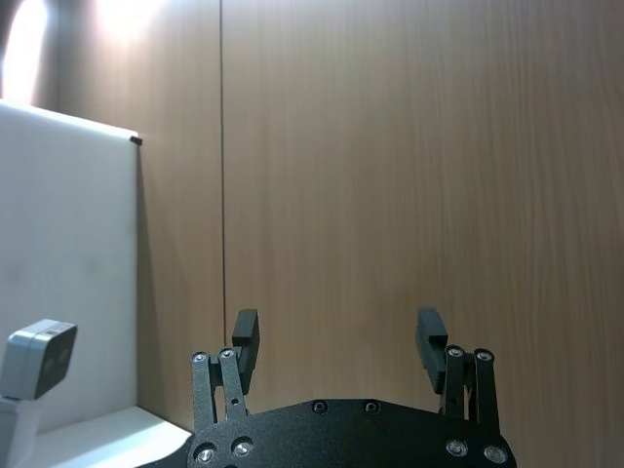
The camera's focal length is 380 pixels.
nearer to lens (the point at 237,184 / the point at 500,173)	the point at 500,173
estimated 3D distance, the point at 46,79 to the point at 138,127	87.1 centimetres
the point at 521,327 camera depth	40.6 centimetres
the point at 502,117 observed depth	41.8 centimetres
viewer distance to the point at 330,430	11.1 centimetres
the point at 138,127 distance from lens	95.4 centimetres
